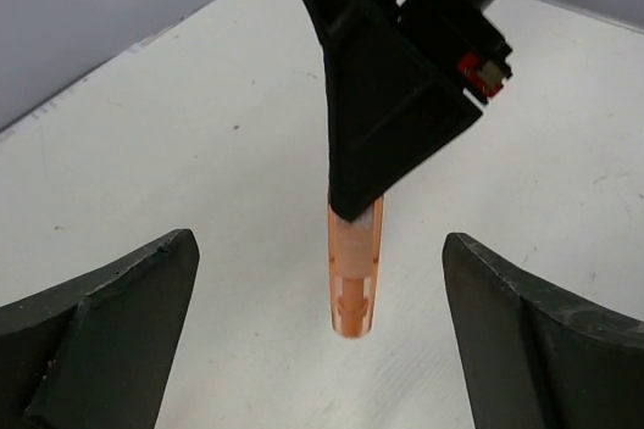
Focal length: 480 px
(1) Are my fingertips within 0.03 metres of the orange marker? Write 1 for yes and 0 for no.
Solution: 0
